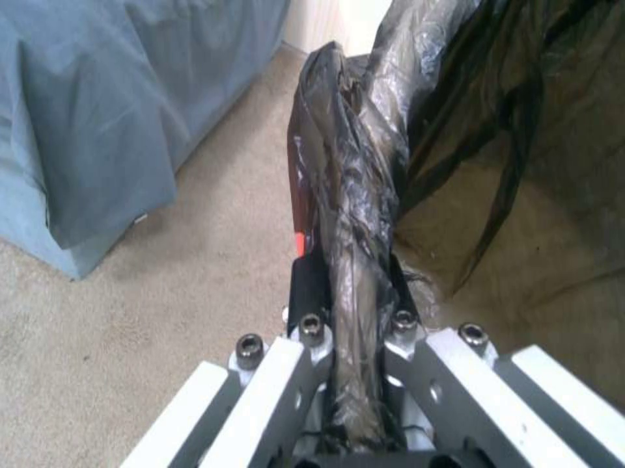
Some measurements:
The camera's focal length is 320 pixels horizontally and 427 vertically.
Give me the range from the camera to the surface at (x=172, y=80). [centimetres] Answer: 35.1 centimeters
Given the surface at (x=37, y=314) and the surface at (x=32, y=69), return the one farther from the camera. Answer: The surface at (x=37, y=314)
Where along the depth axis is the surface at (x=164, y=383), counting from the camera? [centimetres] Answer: 42.8 centimeters
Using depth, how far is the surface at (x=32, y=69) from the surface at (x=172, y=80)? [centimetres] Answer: 14.7 centimeters
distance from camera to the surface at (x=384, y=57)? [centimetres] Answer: 13.2 centimeters
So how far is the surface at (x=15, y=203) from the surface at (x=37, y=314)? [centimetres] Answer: 12.0 centimeters
